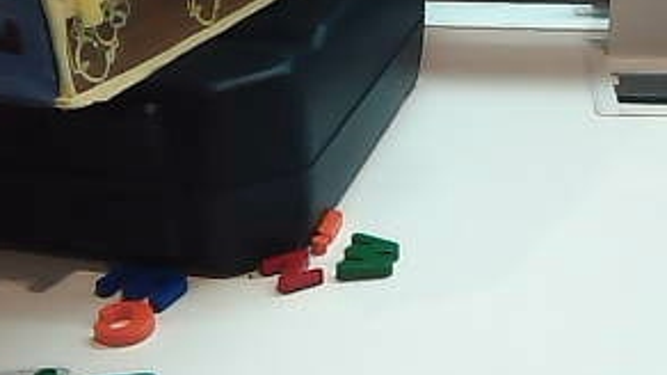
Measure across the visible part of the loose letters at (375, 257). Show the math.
Physical size ≈ 2.6 cm
Endpoints: (339, 257), (398, 257)
Size in the image = 398 - 339 = 59 px
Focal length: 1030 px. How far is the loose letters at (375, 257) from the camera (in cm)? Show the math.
Distance = focal length · physical size / size in the image = 1030 · 2.6 / 59 = 45.4 cm
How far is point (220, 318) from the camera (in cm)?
41.5
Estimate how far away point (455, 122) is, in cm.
58.8
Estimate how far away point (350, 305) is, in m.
0.423
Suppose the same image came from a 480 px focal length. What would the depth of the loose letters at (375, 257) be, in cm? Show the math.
Distance = focal length · physical size / size in the image = 480 · 2.6 / 59 = 21.2 cm
